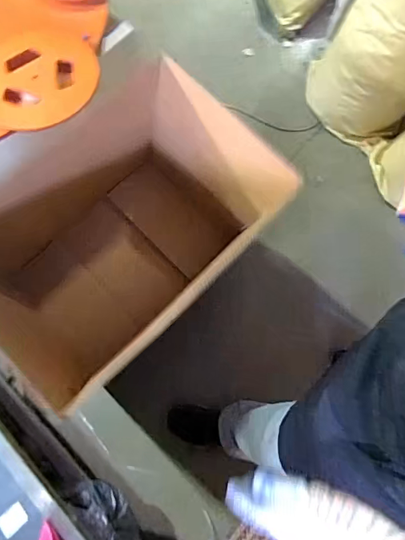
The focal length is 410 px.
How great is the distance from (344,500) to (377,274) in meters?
0.95

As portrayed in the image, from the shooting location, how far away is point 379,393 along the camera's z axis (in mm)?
565

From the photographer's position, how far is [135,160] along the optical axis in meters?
1.15

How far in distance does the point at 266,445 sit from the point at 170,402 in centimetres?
32.0

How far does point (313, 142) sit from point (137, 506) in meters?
1.18

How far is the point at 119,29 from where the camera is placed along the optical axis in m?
1.01

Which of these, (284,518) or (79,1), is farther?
(79,1)

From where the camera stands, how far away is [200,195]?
4.116ft

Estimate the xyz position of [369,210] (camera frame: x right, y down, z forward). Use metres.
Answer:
(0.500, -0.188, 1.301)

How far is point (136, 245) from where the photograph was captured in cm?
120.4

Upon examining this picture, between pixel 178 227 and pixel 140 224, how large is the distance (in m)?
0.12

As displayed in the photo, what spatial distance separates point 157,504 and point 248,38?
1500mm

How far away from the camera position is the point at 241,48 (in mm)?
1466

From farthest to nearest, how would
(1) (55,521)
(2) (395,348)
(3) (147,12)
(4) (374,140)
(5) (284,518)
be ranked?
1. (3) (147,12)
2. (4) (374,140)
3. (1) (55,521)
4. (2) (395,348)
5. (5) (284,518)

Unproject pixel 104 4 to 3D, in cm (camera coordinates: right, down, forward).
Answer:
(-24.4, -66.2, 94.1)

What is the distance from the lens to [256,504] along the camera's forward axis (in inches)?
16.89

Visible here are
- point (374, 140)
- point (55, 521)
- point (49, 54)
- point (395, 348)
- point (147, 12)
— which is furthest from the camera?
point (147, 12)

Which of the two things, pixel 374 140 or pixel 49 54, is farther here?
pixel 374 140

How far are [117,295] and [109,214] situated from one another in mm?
233

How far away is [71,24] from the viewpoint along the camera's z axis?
34.86 inches

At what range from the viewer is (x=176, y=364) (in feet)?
3.52

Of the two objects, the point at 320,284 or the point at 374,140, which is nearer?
the point at 320,284

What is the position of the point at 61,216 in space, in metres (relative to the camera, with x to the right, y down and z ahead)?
(-0.389, -0.150, 1.093)
